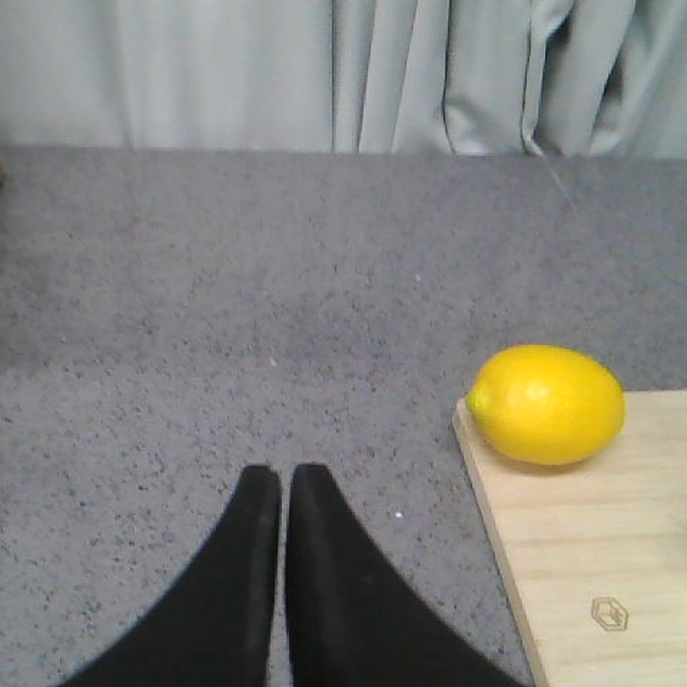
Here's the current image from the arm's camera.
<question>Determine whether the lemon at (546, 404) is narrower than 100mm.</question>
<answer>Yes</answer>
